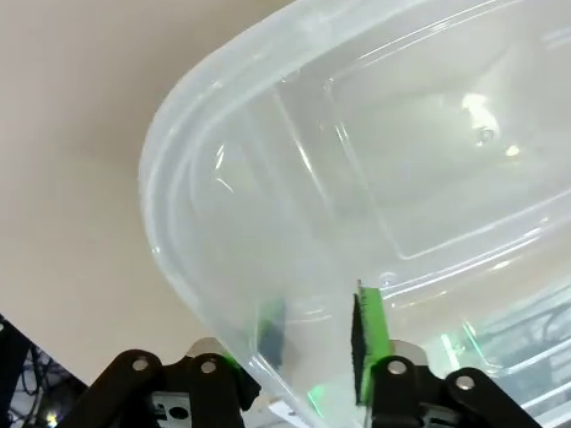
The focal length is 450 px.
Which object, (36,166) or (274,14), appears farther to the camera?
(36,166)

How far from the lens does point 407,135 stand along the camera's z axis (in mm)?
189

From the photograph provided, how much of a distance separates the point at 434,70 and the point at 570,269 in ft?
0.520

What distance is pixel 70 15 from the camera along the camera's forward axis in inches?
5.96

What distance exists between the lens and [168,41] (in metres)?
0.162

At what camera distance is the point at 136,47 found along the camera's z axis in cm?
16.2

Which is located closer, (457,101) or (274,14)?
(274,14)

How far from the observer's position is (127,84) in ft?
0.559

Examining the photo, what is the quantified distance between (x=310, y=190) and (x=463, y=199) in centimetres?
7.8

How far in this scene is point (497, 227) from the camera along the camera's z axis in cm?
21.6

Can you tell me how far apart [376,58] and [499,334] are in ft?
0.605

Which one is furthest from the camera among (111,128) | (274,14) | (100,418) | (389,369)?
(111,128)

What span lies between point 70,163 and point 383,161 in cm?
14.3

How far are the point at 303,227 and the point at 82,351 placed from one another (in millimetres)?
178

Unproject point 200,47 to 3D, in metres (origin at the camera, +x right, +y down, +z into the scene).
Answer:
(-0.033, -0.065, 0.164)

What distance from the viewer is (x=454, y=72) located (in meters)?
0.174

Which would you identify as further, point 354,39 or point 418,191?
point 418,191

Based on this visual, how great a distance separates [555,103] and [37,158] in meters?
0.249

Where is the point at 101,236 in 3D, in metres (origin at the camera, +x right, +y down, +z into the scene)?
(-0.094, 0.011, 0.213)

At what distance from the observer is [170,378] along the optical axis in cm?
11.3

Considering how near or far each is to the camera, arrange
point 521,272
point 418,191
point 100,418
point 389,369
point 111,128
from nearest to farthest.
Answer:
point 100,418 → point 389,369 → point 111,128 → point 418,191 → point 521,272

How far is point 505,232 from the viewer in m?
0.217

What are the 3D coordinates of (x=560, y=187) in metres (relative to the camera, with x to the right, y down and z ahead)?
(0.148, -0.014, 0.208)
